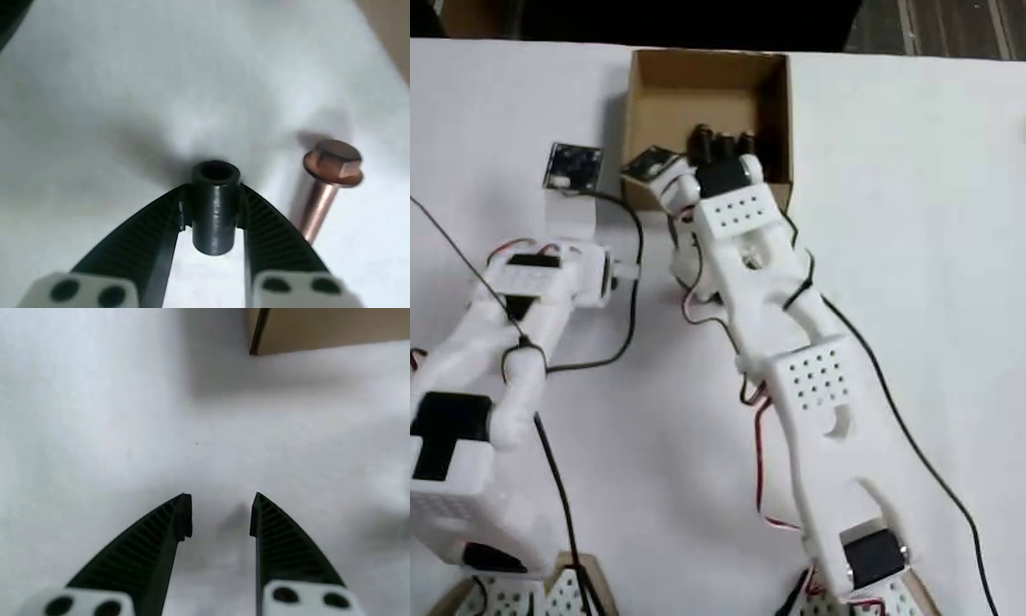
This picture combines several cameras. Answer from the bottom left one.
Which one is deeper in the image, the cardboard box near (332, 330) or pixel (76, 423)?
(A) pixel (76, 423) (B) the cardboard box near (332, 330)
(A) pixel (76, 423)

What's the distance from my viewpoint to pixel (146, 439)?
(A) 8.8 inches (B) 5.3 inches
(B) 5.3 inches

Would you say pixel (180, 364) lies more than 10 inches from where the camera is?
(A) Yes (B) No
(B) No

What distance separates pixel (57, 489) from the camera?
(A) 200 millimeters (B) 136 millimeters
(B) 136 millimeters

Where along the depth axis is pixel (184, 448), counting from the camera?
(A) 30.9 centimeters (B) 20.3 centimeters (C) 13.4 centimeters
(C) 13.4 centimeters

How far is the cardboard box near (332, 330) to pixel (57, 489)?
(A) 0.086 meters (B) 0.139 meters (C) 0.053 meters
(B) 0.139 meters

